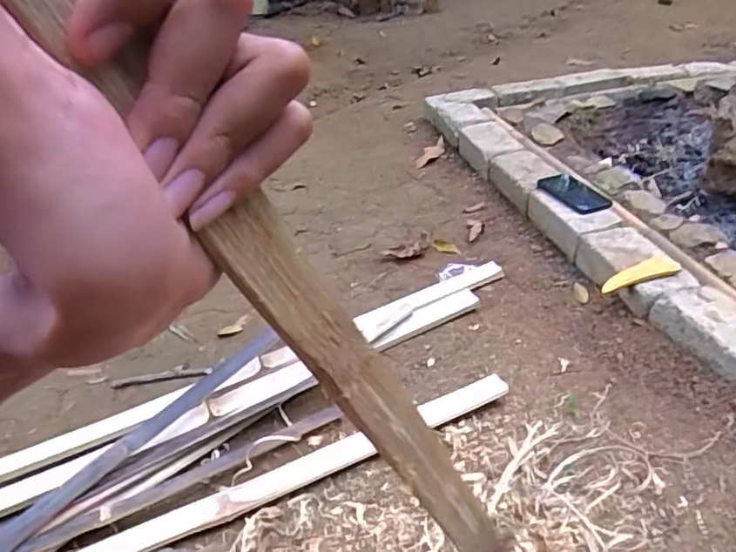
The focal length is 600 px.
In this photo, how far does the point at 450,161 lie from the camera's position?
1.640 meters

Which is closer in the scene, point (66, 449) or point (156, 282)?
point (156, 282)

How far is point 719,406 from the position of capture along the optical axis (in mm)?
782

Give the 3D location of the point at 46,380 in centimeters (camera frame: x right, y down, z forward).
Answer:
(-53.4, 17.4, 99.4)

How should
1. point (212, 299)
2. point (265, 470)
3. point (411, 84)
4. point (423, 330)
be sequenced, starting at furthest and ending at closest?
point (411, 84) > point (212, 299) > point (423, 330) > point (265, 470)

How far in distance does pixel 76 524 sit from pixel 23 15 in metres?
0.743

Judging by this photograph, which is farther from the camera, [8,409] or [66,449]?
[8,409]

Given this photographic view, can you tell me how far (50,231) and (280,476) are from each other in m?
0.697

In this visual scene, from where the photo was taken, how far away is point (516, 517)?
684 mm

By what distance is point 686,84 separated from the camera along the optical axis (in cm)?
186.4

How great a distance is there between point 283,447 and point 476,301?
44.1cm

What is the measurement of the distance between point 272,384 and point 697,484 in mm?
603

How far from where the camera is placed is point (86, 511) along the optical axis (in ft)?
2.392

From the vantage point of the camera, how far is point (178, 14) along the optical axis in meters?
0.134

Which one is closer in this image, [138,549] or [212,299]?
[138,549]

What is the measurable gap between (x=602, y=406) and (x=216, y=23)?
81.3cm

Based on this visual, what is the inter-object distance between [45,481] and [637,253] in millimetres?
986

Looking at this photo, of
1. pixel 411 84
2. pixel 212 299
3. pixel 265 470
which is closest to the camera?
pixel 265 470

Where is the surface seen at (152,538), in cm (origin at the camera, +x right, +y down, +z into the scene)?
(-25.5, 31.2, 71.0)

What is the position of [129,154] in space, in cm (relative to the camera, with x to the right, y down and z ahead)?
(-5.1, -2.6, 12.7)

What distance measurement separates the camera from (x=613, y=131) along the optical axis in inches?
68.08

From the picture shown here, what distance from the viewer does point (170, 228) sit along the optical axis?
0.454ft

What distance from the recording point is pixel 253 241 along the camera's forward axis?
17.3cm
